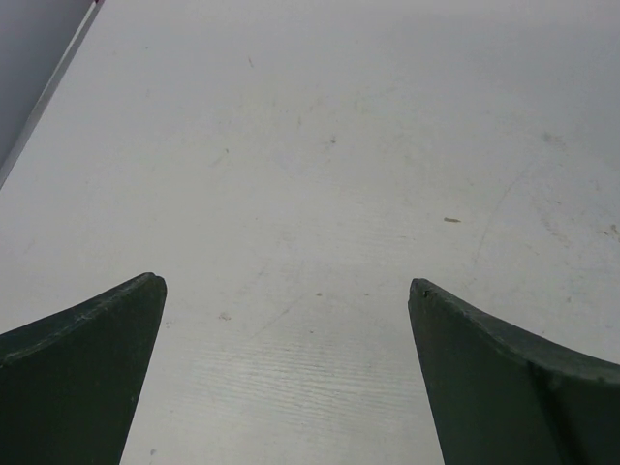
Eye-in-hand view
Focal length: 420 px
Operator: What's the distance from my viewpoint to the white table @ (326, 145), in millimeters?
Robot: 379 millimetres
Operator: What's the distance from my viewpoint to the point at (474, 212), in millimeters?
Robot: 344 millimetres
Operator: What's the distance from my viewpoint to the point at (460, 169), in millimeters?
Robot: 364 millimetres
